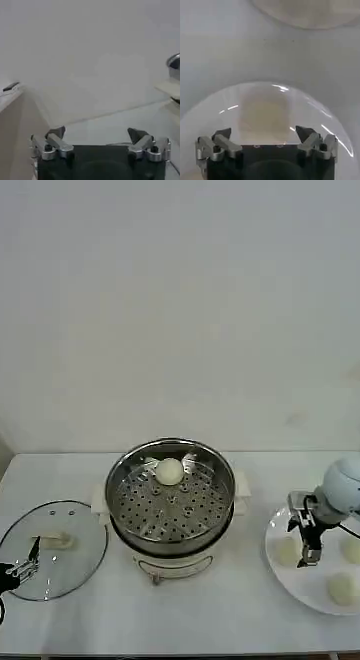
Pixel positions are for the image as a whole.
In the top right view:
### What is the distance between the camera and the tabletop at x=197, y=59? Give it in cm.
around 25.6 centimeters

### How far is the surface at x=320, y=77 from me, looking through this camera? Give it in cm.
around 28.6 centimeters

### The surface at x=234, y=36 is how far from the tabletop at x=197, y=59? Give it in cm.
around 7.2 centimeters

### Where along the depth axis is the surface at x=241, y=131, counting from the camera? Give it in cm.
around 25.0 centimeters

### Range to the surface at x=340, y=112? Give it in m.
around 0.286 meters

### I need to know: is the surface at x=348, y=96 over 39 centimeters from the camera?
no

